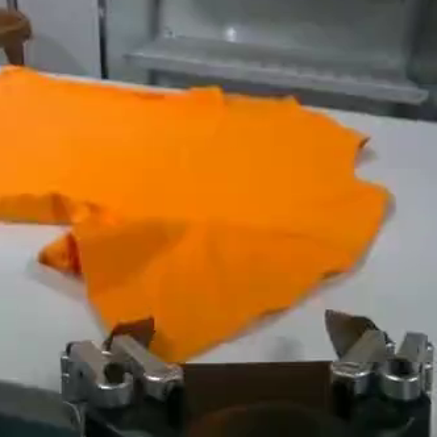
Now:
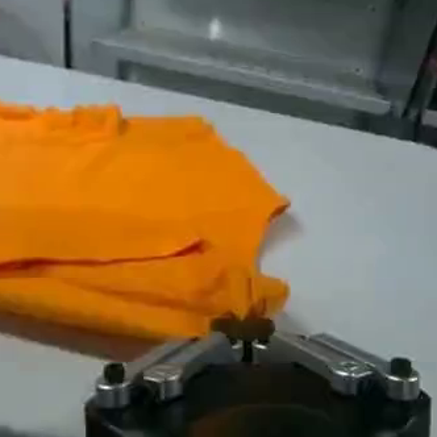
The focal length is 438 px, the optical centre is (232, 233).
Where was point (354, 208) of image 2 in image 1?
[423, 193]
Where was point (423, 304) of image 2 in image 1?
out of view
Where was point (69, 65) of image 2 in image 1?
[107, 79]
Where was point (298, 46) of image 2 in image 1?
[326, 43]
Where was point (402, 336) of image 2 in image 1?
out of view
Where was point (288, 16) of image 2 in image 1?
[316, 14]
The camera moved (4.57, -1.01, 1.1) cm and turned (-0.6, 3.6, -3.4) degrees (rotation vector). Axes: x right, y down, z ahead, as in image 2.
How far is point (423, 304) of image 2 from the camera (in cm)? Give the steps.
Match in image 1: out of view, so can't triangulate
Estimated depth ≈ 32.2 cm
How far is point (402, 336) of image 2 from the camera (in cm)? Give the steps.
Match in image 1: out of view, so can't triangulate
Estimated depth ≈ 28.7 cm
